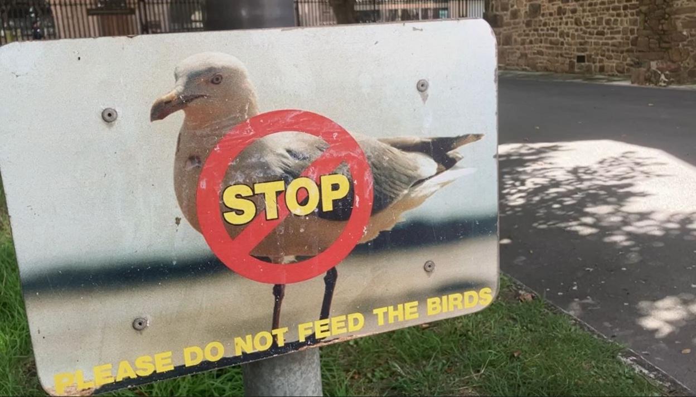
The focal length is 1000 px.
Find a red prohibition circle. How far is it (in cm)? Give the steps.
Position in the image: (263, 225)
Edges: (214, 253), (352, 138)
Apparent span = sqrt((352 - 214)^2 + (253 - 138)^2) = 180 px
Actual span: about 21.3 cm
Distance from the camera = focal length * actual span / apparent span = 1000 * 21.3 / 180 = 118.3 cm
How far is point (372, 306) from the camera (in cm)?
126.2
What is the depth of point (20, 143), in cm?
108.6
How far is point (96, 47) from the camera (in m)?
1.097
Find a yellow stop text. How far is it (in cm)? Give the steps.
Position in the image: (291, 200)
Edges: (225, 206), (348, 188)
Apparent span = sqrt((348 - 225)^2 + (206 - 188)^2) = 124 px
Actual span: about 14.8 cm
Distance from the camera = focal length * actual span / apparent span = 1000 * 14.8 / 124 = 119.4 cm
